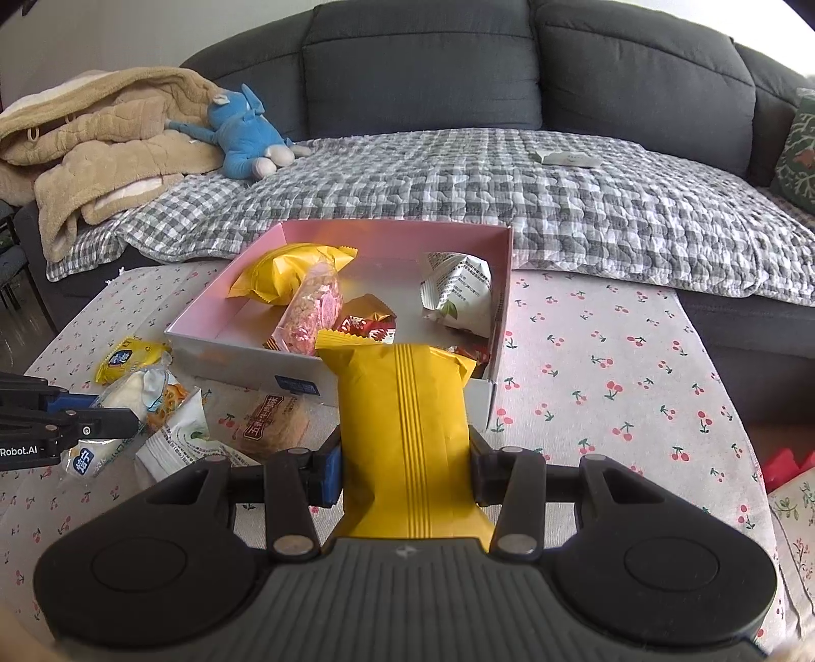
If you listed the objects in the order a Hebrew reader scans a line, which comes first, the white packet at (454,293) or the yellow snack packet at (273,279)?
the white packet

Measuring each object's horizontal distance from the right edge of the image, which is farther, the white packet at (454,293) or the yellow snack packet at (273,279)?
the yellow snack packet

